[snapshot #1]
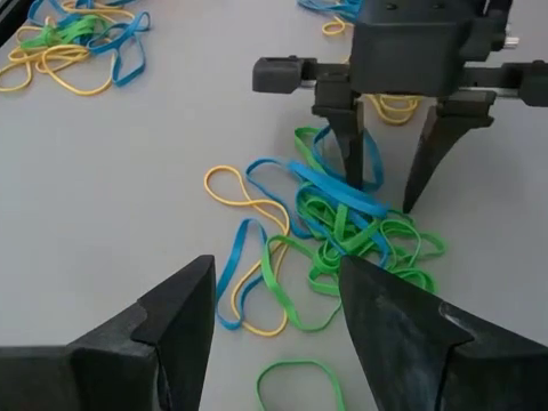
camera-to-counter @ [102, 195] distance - 27 centimeters
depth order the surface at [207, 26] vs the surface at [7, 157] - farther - the surface at [207, 26]
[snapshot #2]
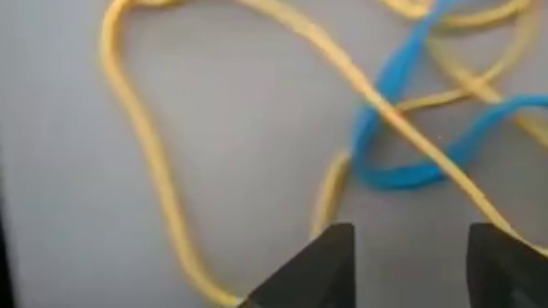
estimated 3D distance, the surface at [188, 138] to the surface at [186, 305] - 3 centimeters
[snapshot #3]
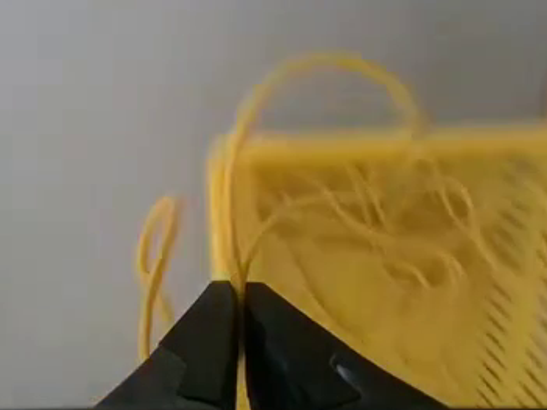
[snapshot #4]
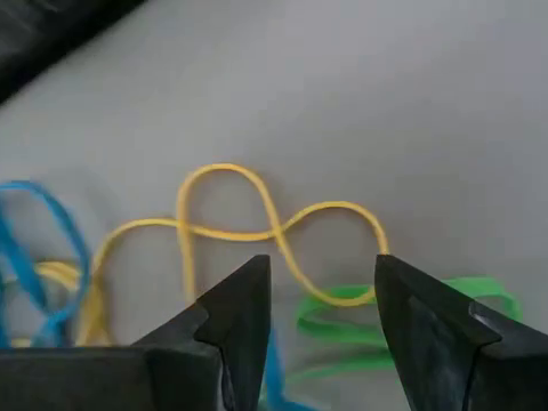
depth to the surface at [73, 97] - 13 centimeters
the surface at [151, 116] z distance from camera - 13 centimeters
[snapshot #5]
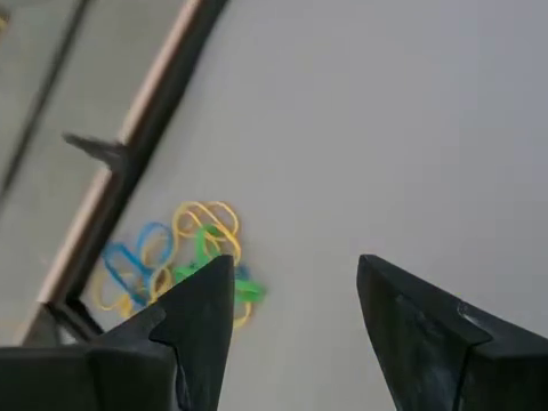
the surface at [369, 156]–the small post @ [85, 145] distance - 25 centimeters
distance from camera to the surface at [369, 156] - 27 centimeters
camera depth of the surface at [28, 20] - 158 centimeters
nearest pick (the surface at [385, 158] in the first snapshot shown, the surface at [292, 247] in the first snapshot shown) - the surface at [292, 247] in the first snapshot shown
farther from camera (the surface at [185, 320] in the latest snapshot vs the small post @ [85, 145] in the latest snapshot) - the small post @ [85, 145] in the latest snapshot
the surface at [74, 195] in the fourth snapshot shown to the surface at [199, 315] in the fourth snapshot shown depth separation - 6 centimeters
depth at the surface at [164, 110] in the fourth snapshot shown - 13 centimeters
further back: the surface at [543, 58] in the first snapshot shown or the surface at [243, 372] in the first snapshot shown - the surface at [543, 58] in the first snapshot shown
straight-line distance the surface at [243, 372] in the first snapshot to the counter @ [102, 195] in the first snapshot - 16 centimeters
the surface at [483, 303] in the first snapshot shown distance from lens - 24 centimeters
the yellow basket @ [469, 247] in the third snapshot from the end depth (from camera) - 20 centimeters
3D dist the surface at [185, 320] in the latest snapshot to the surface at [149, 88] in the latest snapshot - 30 centimeters
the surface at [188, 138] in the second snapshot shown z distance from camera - 13 centimeters
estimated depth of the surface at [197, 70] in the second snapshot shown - 13 centimeters
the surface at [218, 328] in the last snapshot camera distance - 8 centimeters
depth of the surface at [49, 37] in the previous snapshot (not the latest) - 11 centimeters
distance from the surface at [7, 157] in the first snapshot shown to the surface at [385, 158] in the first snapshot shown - 31 centimeters
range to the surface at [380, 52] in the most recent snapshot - 27 centimeters
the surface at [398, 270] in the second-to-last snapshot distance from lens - 9 centimeters
